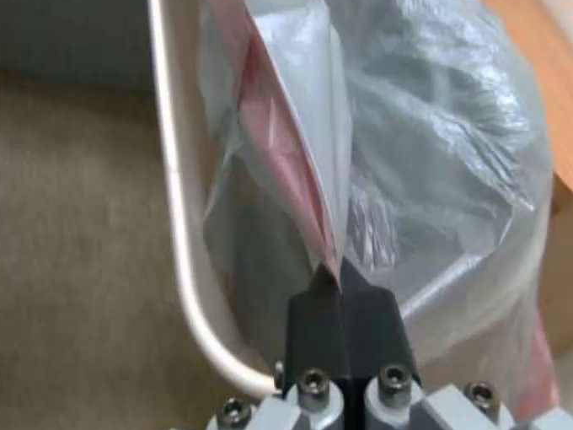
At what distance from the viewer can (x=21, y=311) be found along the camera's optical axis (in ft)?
1.655

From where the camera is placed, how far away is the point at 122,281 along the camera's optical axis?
578 mm

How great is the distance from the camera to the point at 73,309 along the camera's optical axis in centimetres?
53.1

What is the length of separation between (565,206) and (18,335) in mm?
570

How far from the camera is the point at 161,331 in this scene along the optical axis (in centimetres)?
56.8

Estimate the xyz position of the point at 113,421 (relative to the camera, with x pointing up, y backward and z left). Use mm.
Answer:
(-185, -490, 206)

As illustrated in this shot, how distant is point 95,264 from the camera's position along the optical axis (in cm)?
57.4

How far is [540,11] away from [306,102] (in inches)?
23.59

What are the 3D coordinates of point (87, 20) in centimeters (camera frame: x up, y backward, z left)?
(21.7, -63.3, 29.6)

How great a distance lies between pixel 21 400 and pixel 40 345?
52 millimetres

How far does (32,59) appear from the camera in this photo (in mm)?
648

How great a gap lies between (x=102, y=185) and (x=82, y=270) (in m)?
0.115

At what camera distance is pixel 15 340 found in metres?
0.487

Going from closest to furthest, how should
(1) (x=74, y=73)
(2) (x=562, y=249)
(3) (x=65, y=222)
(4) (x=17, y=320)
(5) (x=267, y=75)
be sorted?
1. (5) (x=267, y=75)
2. (2) (x=562, y=249)
3. (4) (x=17, y=320)
4. (3) (x=65, y=222)
5. (1) (x=74, y=73)

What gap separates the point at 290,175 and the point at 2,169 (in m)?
0.588

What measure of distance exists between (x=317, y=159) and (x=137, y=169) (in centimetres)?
59.6

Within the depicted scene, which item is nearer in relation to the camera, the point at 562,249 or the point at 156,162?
the point at 562,249

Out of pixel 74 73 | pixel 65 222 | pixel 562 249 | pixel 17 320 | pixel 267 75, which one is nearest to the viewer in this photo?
pixel 267 75

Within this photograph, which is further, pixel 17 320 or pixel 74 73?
pixel 74 73

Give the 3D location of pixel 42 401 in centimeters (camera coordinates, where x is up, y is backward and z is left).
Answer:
(-16.0, -46.9, 27.7)

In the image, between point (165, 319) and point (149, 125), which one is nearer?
point (165, 319)

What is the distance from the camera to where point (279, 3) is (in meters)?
0.154

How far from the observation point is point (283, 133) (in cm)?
14.4
